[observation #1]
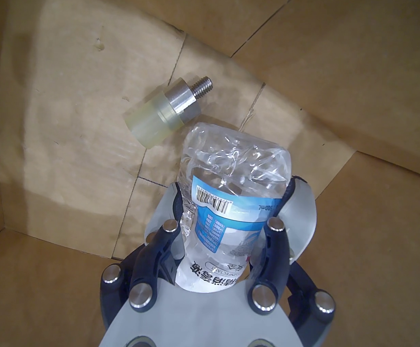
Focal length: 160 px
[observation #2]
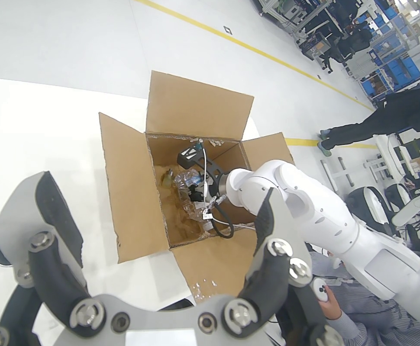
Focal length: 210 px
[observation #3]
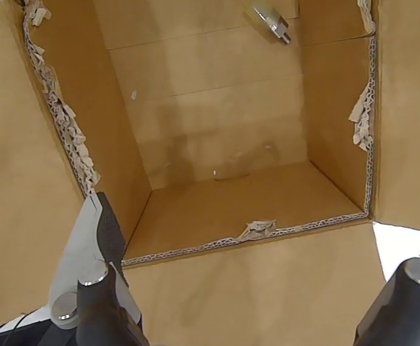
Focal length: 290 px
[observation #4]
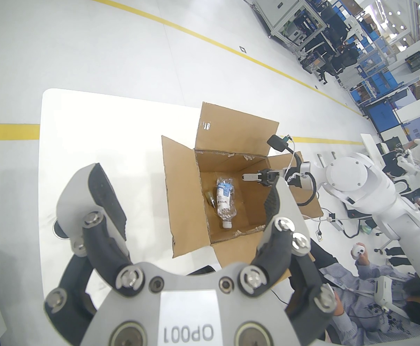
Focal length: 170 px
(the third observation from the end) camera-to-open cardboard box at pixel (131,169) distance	0.322 m
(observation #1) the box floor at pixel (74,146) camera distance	0.126 m
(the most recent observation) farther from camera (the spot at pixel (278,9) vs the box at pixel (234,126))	The spot at pixel (278,9)
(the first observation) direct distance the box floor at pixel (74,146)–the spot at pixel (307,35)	0.159 m
